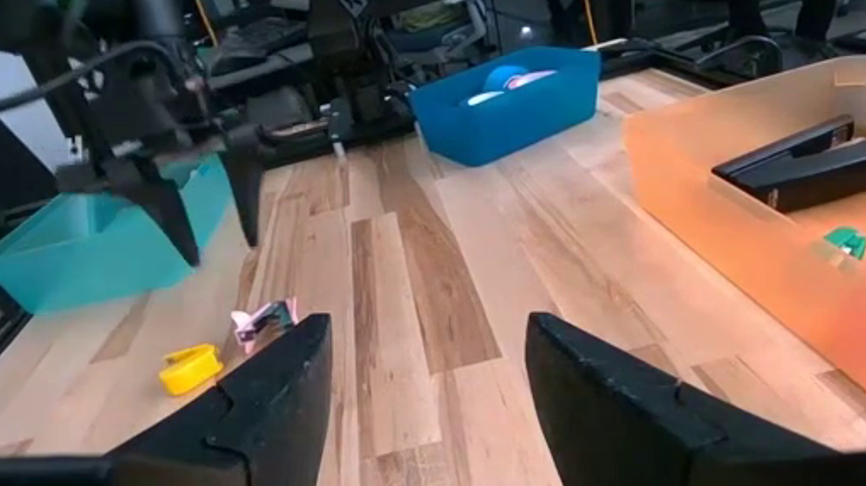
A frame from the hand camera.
My fingers vs the black stapler: how far apart, left to right?
[A] right by 0.28 m
[B] left by 0.28 m
A
How much farther forward along the gripper's pointing direction is the orange bin at (848, 310) than the fingertips?
[A] 0.24 m
[B] 0.12 m
[C] 0.08 m
[D] 0.17 m
B
how far ahead of the gripper tips is the black stapler along its axis
[A] 0.15 m
[B] 0.45 m
[C] 0.78 m
[D] 0.26 m
D
To get my fingers lined up with the orange bin at (848, 310), which way and how far do I move sideways?
[A] left by 0.19 m
[B] right by 0.19 m
B
